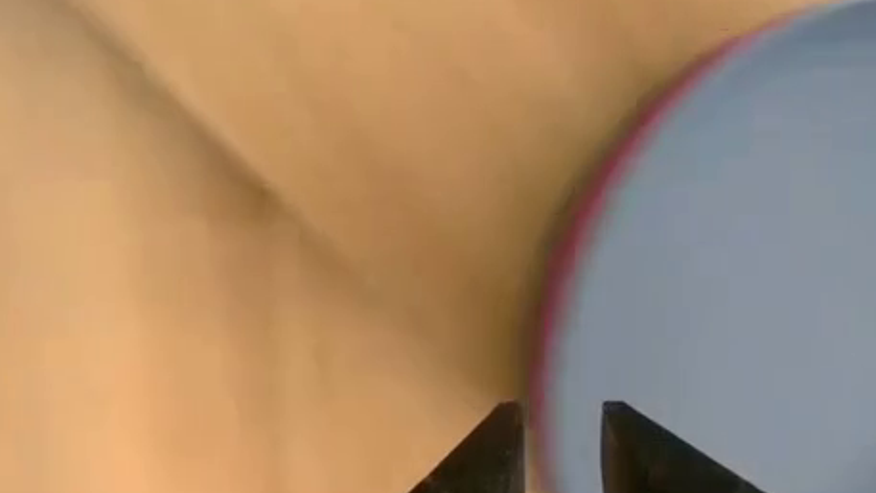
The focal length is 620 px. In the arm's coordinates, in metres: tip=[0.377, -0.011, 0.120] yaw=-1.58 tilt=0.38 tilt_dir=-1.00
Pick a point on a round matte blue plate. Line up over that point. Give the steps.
Round matte blue plate: at (821, 279)
Where the gripper would land: (459, 339)
Offset right in the image ~ 0.123 m
Offset up in the image ~ 0.017 m
Image right, in the arm's axes = (cos(yaw), sin(yaw)) = (cos(-1.58), sin(-1.58)) = (-0.009, -1.000)
Image up, in the arm's axes = (-sin(yaw), cos(yaw)) = (1.000, -0.009)
Move = offset right * image right + offset up * image up = 0.123 * (-0.009, -1.000) + 0.017 * (1.000, -0.009) = (0.016, -0.123) m
Goal = tip + move = (0.377, -0.011) + (0.016, -0.123) = (0.393, -0.134) m
Distance to move = sqrt(0.016**2 + (-0.123)**2) = 0.124 m
Lined up before the move (within 0.02 m)? 0.124 >= 0.02, so no
